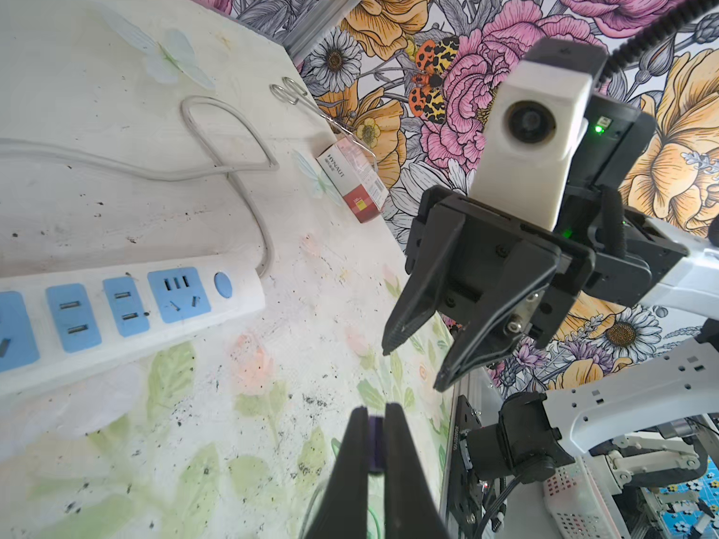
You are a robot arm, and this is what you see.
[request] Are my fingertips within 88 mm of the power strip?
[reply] No.
